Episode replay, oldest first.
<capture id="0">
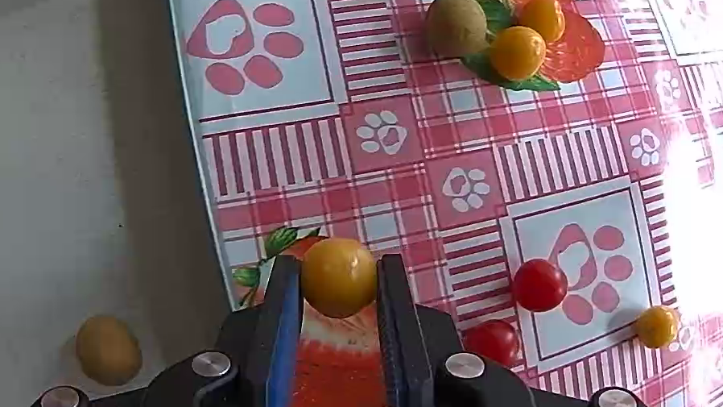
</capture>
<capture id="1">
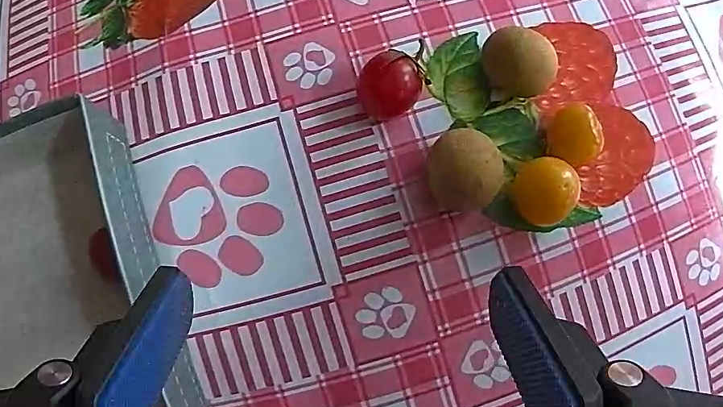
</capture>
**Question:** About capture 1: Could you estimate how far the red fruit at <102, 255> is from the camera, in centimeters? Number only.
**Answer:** 15.3

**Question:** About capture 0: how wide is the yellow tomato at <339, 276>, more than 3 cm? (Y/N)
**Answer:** N

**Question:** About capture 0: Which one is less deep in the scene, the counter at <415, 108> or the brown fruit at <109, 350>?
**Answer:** brown fruit

